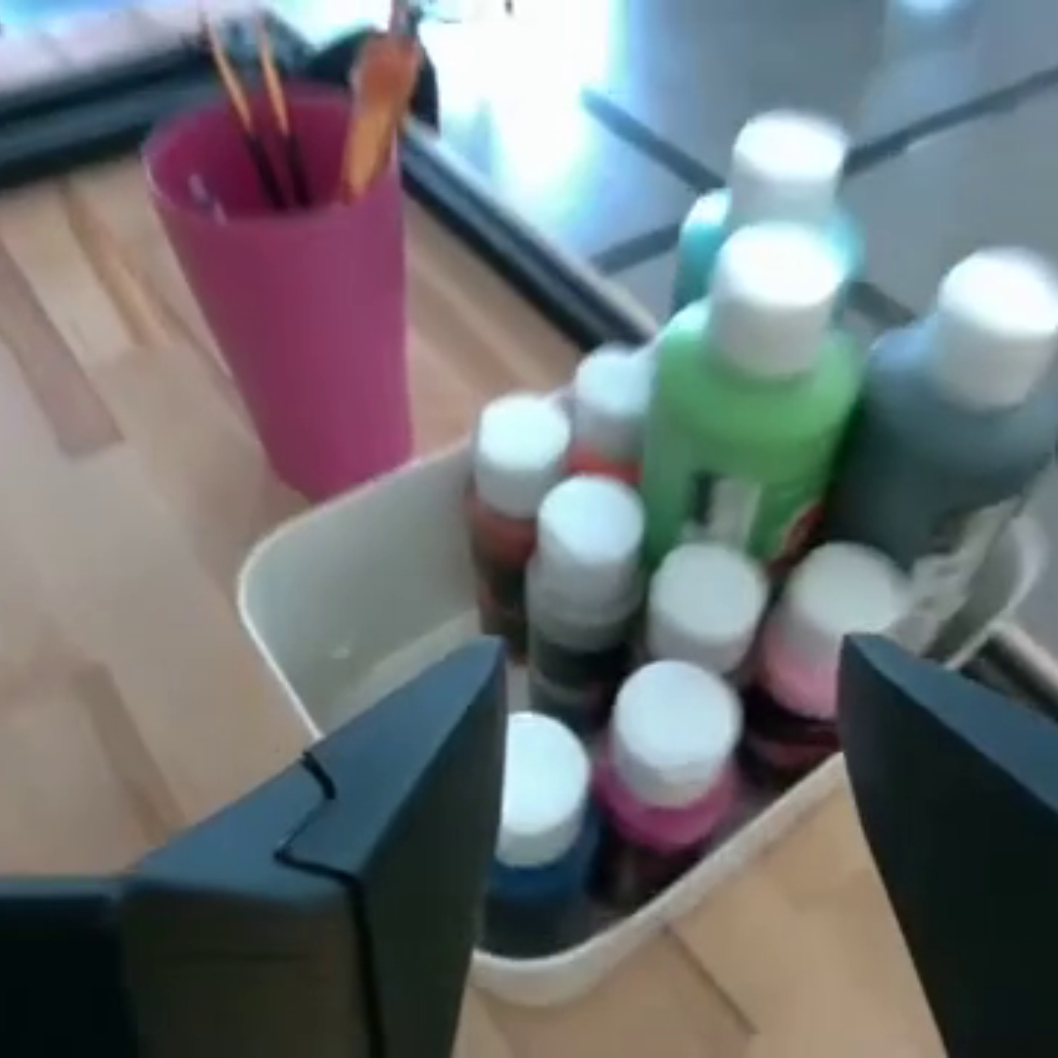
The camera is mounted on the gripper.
Moving the white tray located at (x=357, y=574) away from the photo's centre by pulling: which side is the puller on, left or right?
A) left
B) right

A)

For someone standing in front of the camera and facing it, is the white tray located at (x=357, y=574) to their left or right?
A) right
B) left

A)

